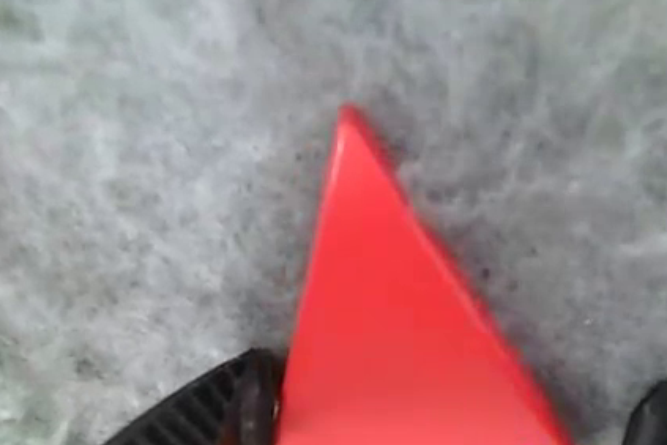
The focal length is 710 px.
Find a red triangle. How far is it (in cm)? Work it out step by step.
Pixel: (418, 430)
Opposite edges: (291, 351), (550, 406)
Apparent size = sqrt((550 - 291)**2 + (406 - 351)**2) = 265 px
Actual size ~ 4.1 cm
Depth = focal length * actual size / apparent size = 710 * 4.1 / 265 = 11.0 cm
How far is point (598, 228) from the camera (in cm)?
9.9
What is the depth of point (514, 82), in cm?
9.0
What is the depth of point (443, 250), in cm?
10.1
